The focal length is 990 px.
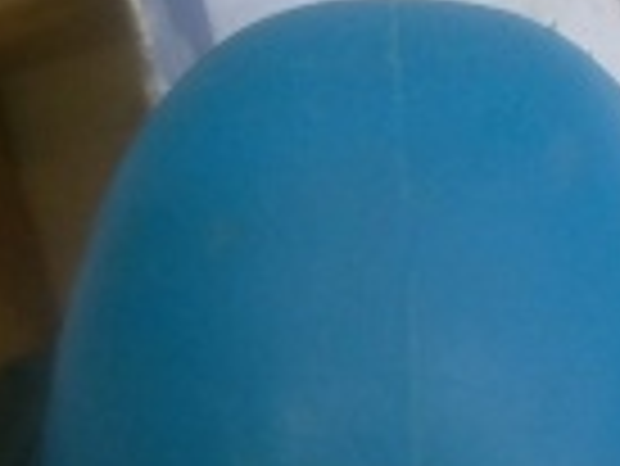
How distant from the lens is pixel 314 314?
7.6cm

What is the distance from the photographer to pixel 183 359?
7.7 cm

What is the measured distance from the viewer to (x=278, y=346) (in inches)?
2.97

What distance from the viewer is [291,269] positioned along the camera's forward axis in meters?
0.078

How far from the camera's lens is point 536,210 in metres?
0.082

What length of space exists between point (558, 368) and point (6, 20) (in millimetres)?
296

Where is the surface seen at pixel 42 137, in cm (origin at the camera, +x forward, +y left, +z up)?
(41.7, 11.3, 3.9)

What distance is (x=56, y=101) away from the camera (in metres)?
0.417

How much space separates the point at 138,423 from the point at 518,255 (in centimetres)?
3.3

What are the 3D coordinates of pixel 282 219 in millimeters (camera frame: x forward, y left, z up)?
(81, 2, 1)

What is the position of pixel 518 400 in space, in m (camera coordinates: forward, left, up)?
(0.073, -0.015, -0.013)

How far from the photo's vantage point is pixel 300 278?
7.8cm

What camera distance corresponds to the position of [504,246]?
0.261ft

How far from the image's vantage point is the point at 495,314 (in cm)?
7.6
